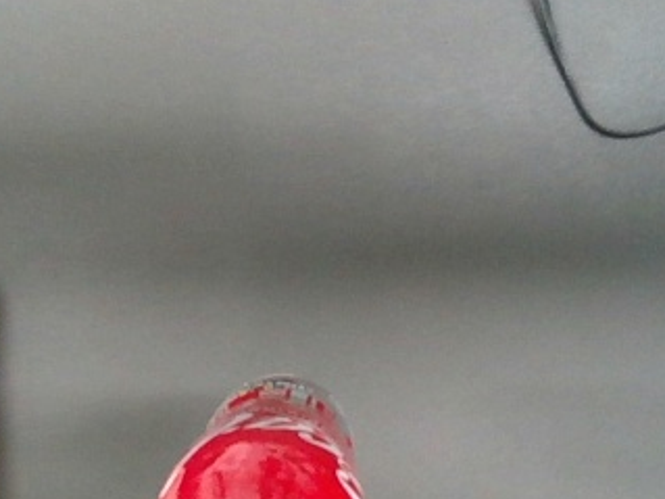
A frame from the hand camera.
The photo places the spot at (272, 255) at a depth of 0.487m.
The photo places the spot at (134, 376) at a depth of 0.484m.
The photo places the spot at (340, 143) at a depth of 0.490m.
